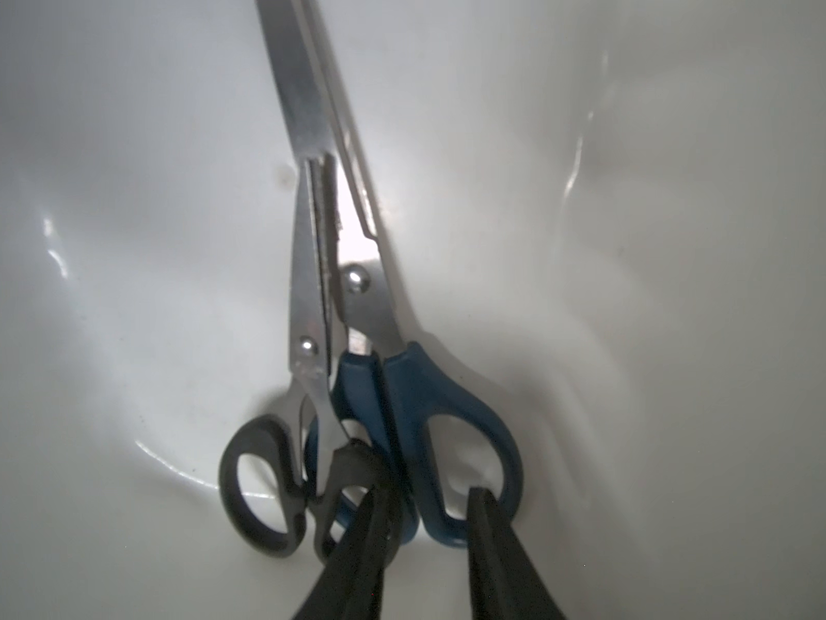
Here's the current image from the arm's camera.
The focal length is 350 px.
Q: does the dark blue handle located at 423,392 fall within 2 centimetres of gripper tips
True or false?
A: false
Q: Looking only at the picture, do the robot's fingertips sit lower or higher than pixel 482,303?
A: lower
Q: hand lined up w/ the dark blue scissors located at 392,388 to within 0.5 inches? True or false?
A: false
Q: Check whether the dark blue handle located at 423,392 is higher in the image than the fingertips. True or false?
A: true
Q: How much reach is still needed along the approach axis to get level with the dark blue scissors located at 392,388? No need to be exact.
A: ~1 centimetre
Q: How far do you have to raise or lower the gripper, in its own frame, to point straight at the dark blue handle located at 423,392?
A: up: 2.8 centimetres
